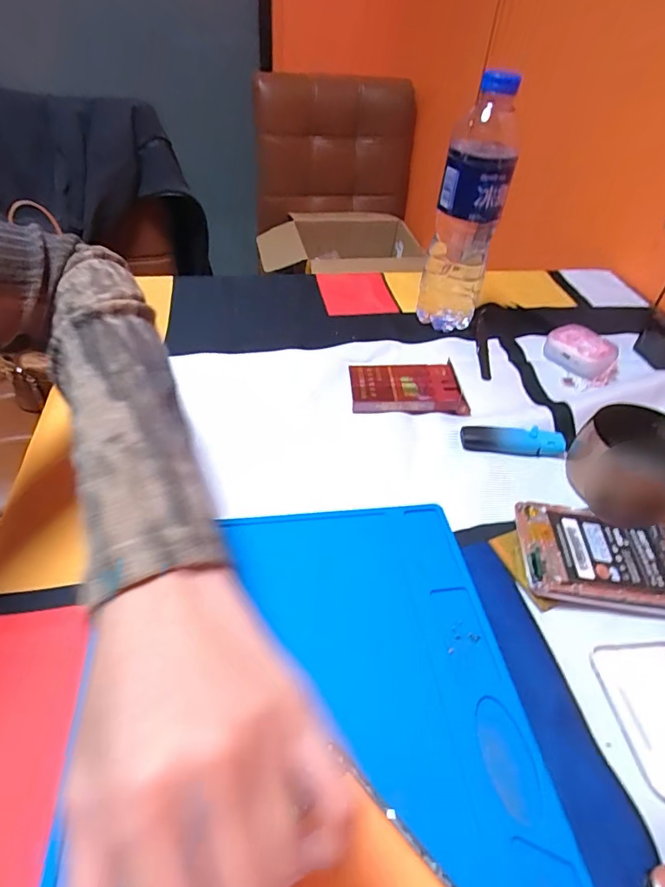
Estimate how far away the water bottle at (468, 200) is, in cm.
49.6
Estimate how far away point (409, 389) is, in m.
0.448
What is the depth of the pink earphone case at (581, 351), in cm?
51.5
